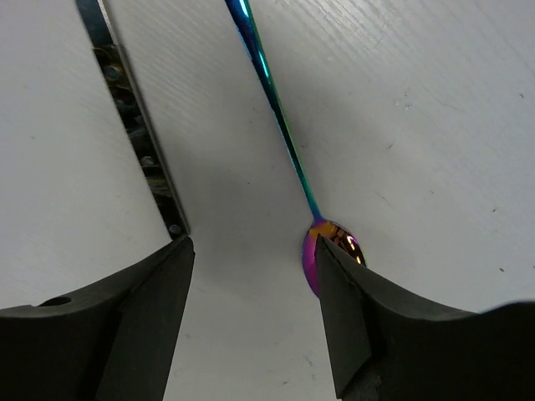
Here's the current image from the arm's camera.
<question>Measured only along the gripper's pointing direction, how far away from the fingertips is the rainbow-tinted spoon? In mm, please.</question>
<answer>Approximately 37 millimetres.</answer>
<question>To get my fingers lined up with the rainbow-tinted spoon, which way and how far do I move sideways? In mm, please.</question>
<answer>41 millimetres right, more or less.</answer>
